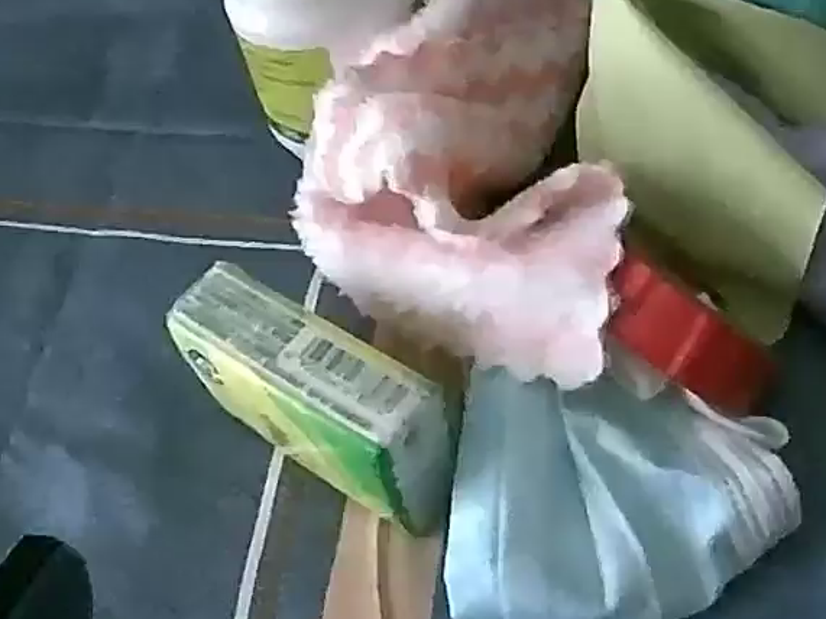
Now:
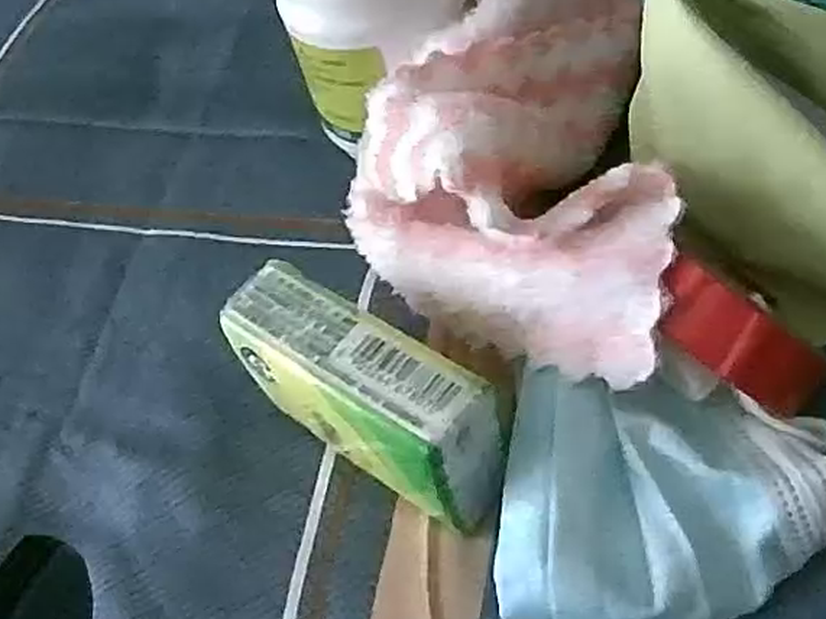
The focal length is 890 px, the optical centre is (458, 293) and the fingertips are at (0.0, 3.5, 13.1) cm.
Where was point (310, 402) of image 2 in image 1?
[257, 404]
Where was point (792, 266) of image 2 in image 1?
[739, 265]
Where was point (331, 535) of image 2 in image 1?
[281, 538]
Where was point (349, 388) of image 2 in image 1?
[297, 390]
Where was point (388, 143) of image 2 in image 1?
[335, 144]
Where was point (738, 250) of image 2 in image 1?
[685, 250]
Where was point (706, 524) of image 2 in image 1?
[655, 522]
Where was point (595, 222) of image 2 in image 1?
[543, 222]
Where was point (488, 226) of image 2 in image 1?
[435, 227]
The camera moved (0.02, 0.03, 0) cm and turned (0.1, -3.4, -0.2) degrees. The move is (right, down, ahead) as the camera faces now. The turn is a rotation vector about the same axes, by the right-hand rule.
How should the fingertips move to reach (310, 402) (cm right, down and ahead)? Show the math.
In image 1: (257, 404)
Lens distortion: small
Without the rotation = (257, 404) rotated by (-0.1, 3.4, 0.2) degrees = (311, 404)
Parallax in y = 404 − 402 = 2 px, too small to triangulate
Estimated depth ≈ 19.7 cm
Right of the camera = (x − centre x) × depth ÷ focal length = (310 − 458) × 19.7 ÷ 890 = -3.3 cm
Down from the camera = (y − centre y) × depth ÷ focal length = (402 − 293) × 19.7 ÷ 890 = 2.4 cm
From the fingertips = (right, down, depth) − fingertips = (-3.3, 2.4, 19.7) − (0.0, 3.5, 13.1) = (-3.3, -1.1, 6.6) cm
Would closing now pinch that exact spot? no
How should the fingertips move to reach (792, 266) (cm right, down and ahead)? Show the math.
In image 1: (739, 265)
Lens distortion: too large to triangulate
Estimated depth ≈ 20.4 cm
Right of the camera ≈ 8.0 cm
Down from the camera ≈ -0.6 cm
From the fingertips = (right, down, depth) − fingertips = (8.0, -0.6, 20.4) − (0.0, 3.5, 13.1) = (8.0, -4.1, 7.3) cm
Would closing now pinch that exact spot? no
